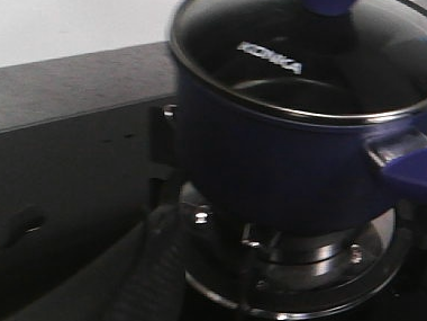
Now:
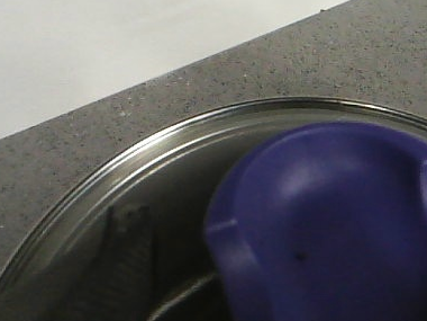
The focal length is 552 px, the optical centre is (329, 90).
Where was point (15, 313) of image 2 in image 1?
on the gripper
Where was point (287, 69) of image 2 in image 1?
hidden
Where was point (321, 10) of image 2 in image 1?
hidden
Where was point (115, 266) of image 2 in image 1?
on the gripper
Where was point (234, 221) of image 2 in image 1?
moved
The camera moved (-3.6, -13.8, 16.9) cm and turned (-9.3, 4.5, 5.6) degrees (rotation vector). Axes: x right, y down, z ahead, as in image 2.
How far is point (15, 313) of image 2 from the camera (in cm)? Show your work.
Same point in image 1: it moves with the camera, so can't triangulate
Estimated depth ≈ 7.2 cm
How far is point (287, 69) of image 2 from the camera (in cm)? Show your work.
Same point in image 1: hidden, so can't triangulate
Estimated depth ≈ 44.2 cm
